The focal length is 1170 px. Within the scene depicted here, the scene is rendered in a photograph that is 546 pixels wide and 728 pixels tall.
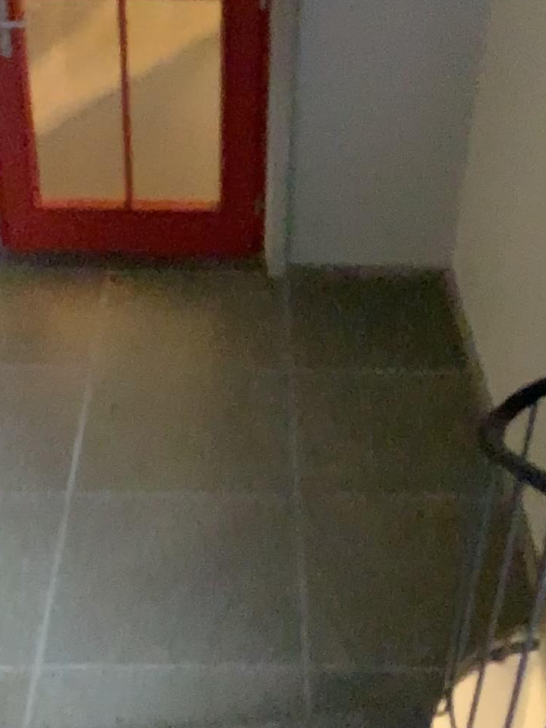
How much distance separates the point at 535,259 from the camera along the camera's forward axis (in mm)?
3515

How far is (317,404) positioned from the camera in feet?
13.6

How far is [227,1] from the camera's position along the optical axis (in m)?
4.34

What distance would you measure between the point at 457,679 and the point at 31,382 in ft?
6.69

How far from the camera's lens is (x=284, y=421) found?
4078 millimetres

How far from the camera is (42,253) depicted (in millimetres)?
4850

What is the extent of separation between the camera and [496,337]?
401 centimetres

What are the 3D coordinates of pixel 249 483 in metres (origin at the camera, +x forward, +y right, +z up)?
(3.82, -0.07, -0.39)

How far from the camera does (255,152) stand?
4.62m

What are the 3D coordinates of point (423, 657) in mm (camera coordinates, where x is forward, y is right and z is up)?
(3216, 411, -798)

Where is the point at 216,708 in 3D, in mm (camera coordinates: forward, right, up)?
(3054, -145, -886)

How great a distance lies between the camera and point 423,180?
4.62 meters

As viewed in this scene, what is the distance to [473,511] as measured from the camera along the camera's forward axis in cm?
287
